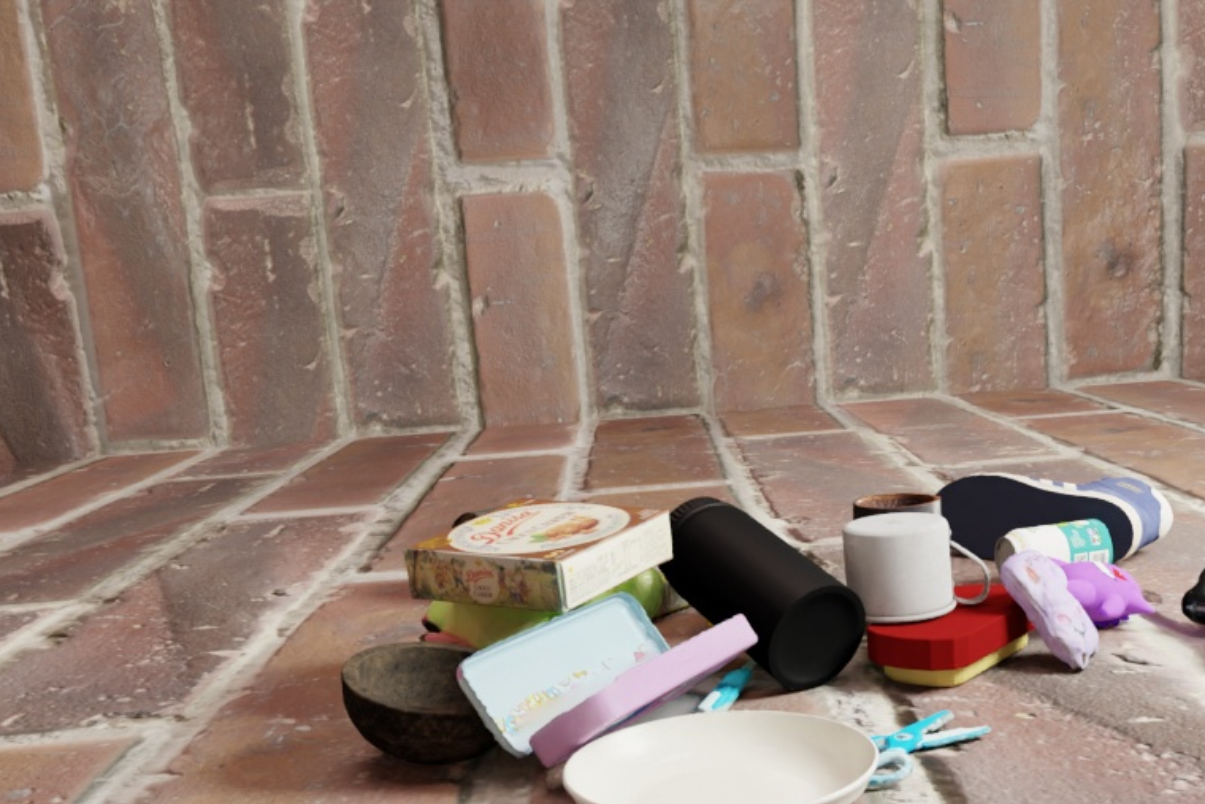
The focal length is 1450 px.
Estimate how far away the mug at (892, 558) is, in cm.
121.8
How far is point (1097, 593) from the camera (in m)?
1.164
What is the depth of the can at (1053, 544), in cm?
135.0
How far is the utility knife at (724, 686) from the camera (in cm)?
107.9
